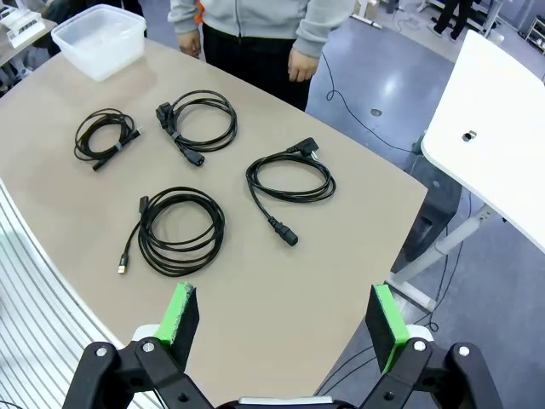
In the real scene, pixel column 49, row 287 and pixel column 214, row 74 are separated by 623mm, point to point.
Seen from the camera, pixel column 192, row 376 lies at a depth of 412mm.
The camera sees pixel column 49, row 287 at a depth of 448mm.
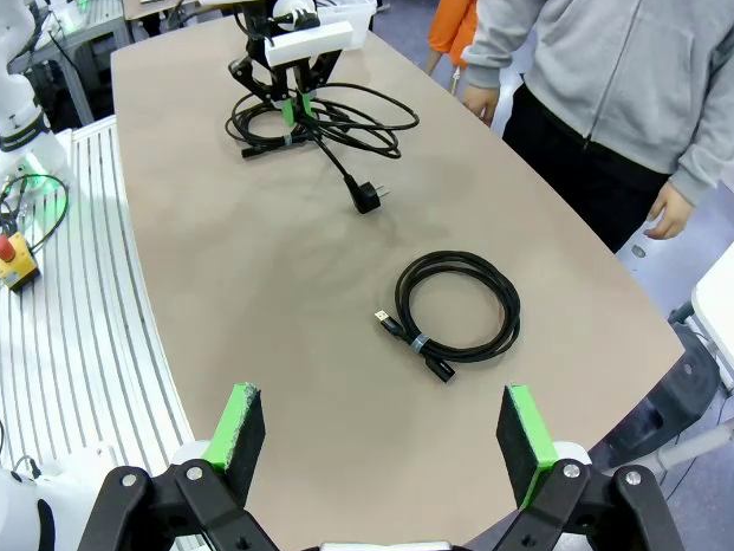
In the real scene, pixel column 182, row 511 and pixel column 439, row 156 are separated by 632mm, point to point.
Seen from the camera, pixel column 24, row 349 lies at a depth of 559mm.
The camera sees pixel column 693, row 144 at a depth of 553mm.
